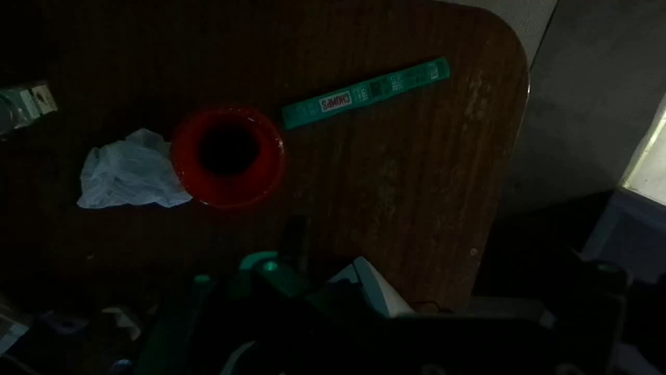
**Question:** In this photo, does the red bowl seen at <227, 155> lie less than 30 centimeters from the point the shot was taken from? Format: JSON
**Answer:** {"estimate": false}

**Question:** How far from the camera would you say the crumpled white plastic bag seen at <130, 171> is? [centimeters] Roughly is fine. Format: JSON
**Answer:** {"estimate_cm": 52}

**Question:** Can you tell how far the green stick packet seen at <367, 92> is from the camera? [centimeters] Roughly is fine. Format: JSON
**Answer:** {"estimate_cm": 55}

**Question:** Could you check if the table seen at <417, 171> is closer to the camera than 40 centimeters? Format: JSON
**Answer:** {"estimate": false}

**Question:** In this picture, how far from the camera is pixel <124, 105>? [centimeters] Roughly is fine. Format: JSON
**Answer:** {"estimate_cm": 50}

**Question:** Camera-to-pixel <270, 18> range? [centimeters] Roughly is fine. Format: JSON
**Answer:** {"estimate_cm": 50}

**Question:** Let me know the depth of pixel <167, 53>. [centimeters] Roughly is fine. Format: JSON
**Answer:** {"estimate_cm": 49}

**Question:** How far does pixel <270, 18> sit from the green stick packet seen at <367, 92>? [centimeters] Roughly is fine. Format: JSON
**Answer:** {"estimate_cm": 16}

